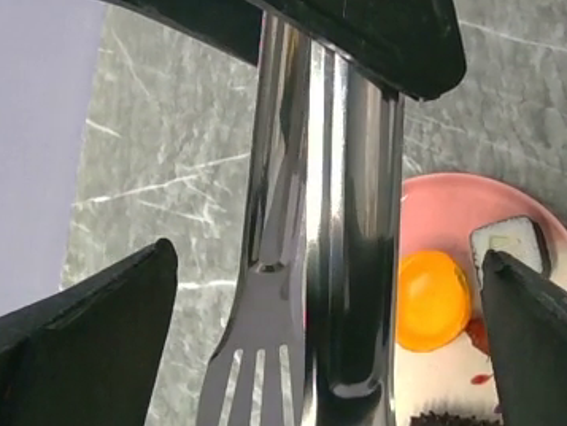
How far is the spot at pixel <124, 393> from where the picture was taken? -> 123 mm, roughly.
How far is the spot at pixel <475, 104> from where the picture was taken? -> 423 mm, roughly.
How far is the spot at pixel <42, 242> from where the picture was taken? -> 664 mm, roughly.
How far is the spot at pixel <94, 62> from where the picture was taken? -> 703 mm, roughly.
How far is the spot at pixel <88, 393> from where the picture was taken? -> 107 mm, roughly.
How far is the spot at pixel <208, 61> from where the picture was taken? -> 593 mm, roughly.
